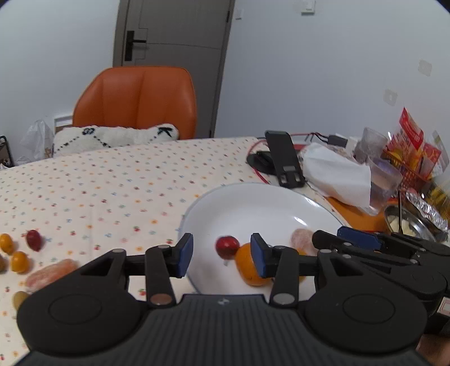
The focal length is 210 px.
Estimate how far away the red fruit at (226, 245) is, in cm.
22.8
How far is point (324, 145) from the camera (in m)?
0.392
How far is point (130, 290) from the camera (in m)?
0.174
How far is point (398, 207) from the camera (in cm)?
28.3
